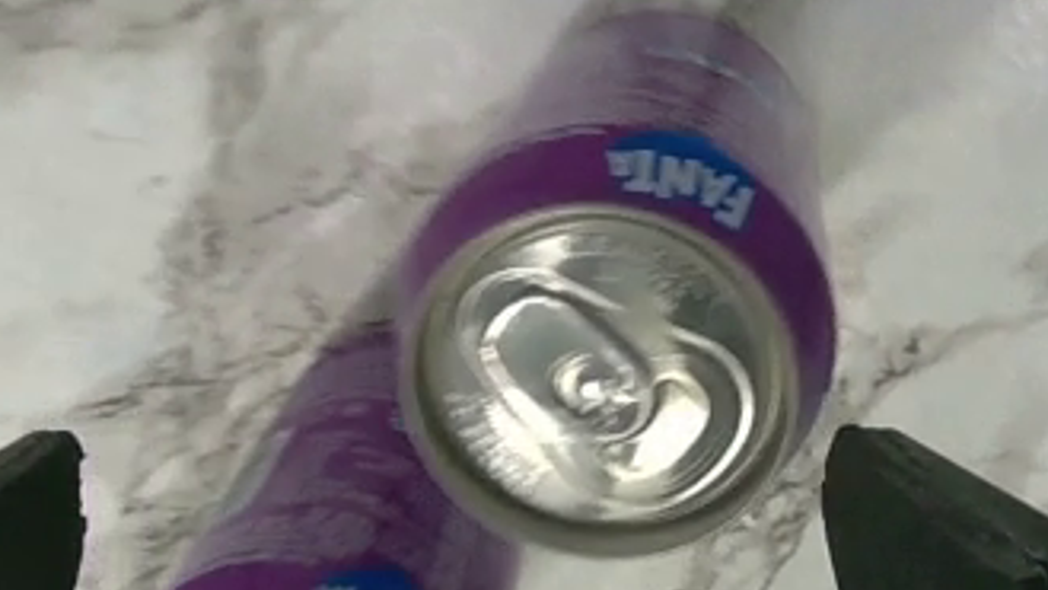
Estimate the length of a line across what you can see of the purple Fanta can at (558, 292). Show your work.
Actual span ≈ 5.9 cm
Endpoints: (399, 310), (823, 263)
Span in the image = sqrt((823 - 399)^2 + (310 - 263)^2) = 427 px
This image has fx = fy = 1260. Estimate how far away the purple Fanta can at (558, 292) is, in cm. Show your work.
Depth = focal length * actual span / span in the image = 1260 * 5.9 / 427 = 17.4 cm
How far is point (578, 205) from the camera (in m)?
0.165
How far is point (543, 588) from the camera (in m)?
0.326
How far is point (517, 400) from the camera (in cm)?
17.4
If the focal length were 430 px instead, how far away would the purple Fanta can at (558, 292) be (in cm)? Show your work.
Depth = focal length * actual span / span in the image = 430 * 5.9 / 427 = 5.9 cm
